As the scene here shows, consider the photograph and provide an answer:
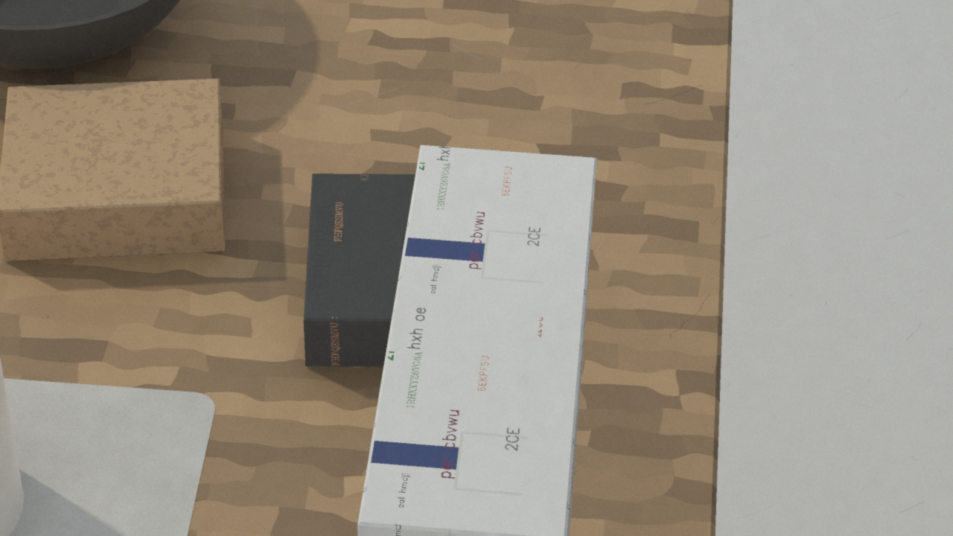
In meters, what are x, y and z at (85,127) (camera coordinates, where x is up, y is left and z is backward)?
(0.061, 0.169, -1.011)

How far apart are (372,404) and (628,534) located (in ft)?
0.390

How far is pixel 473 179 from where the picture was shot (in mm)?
742

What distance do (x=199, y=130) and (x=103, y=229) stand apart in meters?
0.064

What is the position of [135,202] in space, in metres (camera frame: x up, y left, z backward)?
(0.027, 0.142, -0.977)

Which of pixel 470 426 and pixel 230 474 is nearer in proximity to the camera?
pixel 470 426

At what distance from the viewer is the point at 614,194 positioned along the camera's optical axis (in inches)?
40.56

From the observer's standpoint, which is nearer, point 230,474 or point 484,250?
point 484,250

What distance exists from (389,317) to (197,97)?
0.527 ft

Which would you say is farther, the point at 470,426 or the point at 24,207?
the point at 24,207

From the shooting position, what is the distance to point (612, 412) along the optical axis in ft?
3.066

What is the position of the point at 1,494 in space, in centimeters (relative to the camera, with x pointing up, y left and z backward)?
(-8.4, 17.6, -86.5)

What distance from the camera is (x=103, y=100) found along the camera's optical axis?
1025mm

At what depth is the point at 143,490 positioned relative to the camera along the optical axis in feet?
2.948

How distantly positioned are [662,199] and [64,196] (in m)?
0.259

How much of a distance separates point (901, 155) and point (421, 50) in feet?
4.196

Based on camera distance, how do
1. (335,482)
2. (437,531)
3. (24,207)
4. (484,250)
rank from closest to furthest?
(437,531) → (484,250) → (335,482) → (24,207)

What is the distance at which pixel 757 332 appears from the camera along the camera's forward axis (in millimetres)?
2117

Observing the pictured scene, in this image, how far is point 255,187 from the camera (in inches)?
40.51

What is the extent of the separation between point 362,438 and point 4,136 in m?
0.218

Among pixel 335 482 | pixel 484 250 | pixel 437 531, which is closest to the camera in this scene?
pixel 437 531

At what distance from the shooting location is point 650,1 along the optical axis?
3.721ft

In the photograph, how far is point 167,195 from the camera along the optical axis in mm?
980
